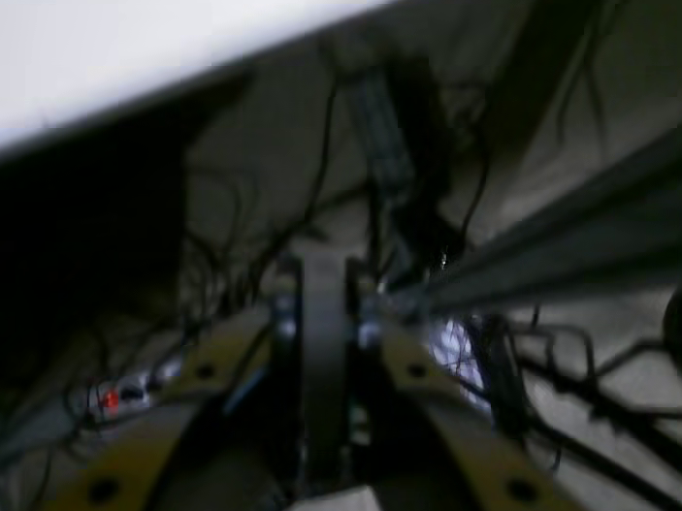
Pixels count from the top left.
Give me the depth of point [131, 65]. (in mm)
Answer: approx. 161 mm
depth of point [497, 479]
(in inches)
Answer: approx. 2.4 in
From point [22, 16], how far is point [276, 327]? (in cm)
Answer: approx. 13.9 cm
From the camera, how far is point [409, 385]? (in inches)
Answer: approx. 3.1 in
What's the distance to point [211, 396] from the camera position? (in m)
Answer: approx. 0.073 m
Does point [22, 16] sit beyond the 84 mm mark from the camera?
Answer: yes
